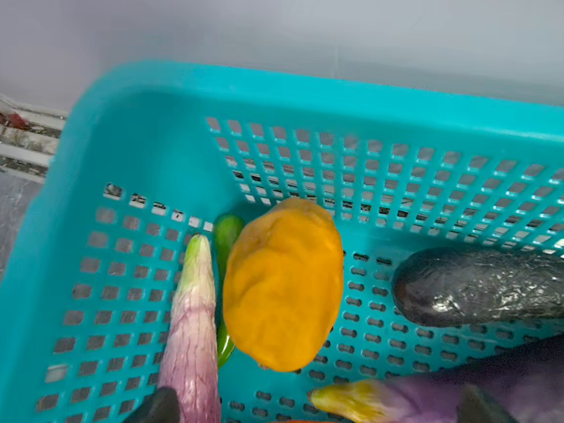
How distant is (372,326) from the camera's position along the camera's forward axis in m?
0.196

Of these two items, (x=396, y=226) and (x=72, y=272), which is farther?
(x=396, y=226)

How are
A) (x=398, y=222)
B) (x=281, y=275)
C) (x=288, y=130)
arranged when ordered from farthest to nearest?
1. (x=398, y=222)
2. (x=281, y=275)
3. (x=288, y=130)

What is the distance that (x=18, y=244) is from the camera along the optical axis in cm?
14.0

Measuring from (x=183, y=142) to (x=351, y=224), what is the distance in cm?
10.6

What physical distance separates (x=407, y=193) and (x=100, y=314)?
0.156 metres

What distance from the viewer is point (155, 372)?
189 millimetres

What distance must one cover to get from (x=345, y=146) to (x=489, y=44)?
2.59 inches

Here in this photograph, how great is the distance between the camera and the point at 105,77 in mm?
150

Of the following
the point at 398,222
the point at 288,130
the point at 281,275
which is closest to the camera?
the point at 288,130

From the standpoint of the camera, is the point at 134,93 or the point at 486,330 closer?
the point at 134,93

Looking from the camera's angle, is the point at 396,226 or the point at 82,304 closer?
the point at 82,304

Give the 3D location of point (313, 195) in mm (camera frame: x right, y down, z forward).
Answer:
(19, -9, 186)

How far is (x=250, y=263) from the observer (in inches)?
6.67

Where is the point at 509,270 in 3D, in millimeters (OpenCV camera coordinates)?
(117, 29, 156)

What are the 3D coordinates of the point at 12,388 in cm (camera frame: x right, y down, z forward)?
(-9.7, 6.1, 13.0)

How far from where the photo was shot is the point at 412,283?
0.541ft

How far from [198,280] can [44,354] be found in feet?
0.221

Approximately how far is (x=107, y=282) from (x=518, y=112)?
0.181 m

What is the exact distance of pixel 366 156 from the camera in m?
0.142

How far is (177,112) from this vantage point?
14.8cm

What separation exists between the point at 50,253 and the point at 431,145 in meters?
0.154

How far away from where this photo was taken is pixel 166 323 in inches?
7.64
